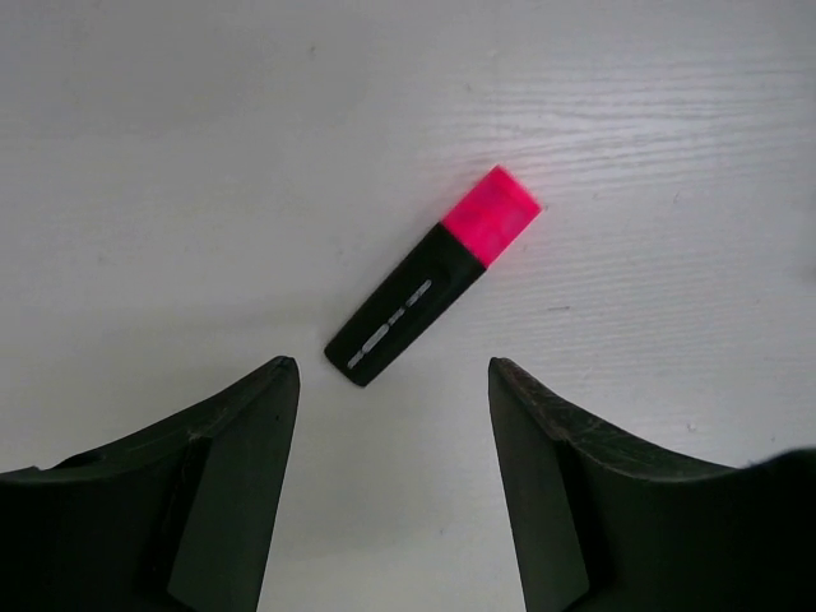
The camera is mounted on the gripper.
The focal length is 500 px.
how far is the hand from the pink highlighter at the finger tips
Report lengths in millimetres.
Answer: 66
